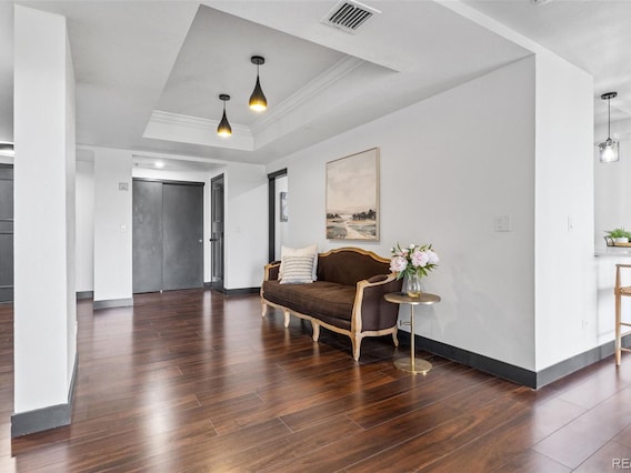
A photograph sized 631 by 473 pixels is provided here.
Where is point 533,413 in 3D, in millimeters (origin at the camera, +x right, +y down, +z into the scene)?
(1386, 1123, 2232)

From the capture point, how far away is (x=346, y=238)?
4711 mm

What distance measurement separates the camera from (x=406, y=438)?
2.00 meters

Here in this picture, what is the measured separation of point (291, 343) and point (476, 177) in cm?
241

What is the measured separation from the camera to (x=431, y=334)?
345 centimetres

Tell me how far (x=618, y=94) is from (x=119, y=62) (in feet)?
15.5

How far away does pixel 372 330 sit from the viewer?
3379 mm

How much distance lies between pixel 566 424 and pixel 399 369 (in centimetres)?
121

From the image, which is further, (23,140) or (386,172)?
(386,172)

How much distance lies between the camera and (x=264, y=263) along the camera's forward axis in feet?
23.1

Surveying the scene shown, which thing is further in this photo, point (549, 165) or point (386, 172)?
point (386, 172)

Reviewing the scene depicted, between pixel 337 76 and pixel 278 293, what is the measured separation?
2.59 m

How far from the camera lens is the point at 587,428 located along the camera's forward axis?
6.71 feet

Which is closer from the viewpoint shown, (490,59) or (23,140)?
(23,140)

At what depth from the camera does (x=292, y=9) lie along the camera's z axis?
217cm

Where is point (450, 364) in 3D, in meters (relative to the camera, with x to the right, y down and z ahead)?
(1.19, 1.13, 3.12)

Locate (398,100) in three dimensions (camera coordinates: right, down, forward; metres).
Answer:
(0.83, -1.36, 3.55)

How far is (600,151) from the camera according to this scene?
3.62 metres

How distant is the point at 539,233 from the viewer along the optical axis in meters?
2.64

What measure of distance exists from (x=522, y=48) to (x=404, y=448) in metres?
2.76

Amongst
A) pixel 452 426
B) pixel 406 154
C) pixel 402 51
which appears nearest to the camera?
pixel 452 426

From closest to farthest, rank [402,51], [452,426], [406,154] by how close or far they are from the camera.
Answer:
[452,426], [402,51], [406,154]

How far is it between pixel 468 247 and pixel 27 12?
3.47 m
